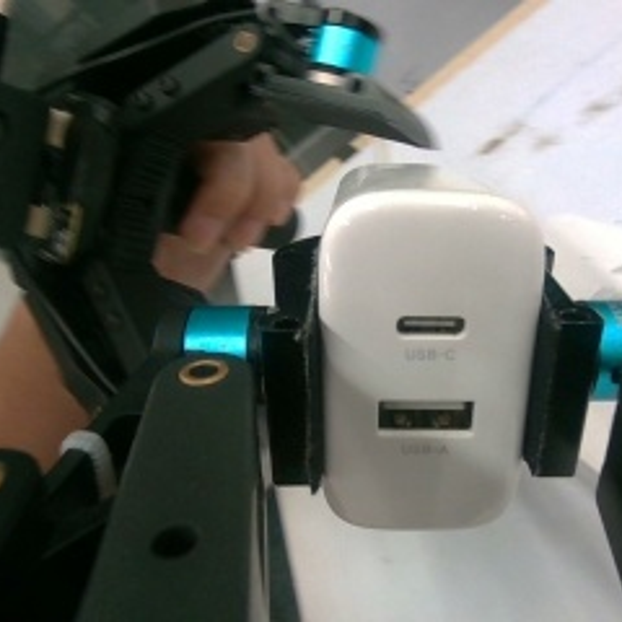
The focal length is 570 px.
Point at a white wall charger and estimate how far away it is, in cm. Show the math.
Pixel: (434, 260)
Endpoints: (325, 347), (532, 347)
Size in the image = 532 - 325 = 207 px
Real size ≈ 3.3 cm
Distance from the camera = focal length × real size / size in the image = 570 × 3.3 / 207 = 9.1 cm
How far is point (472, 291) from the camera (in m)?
0.09
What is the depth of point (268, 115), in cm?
14.9
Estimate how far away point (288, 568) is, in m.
0.26
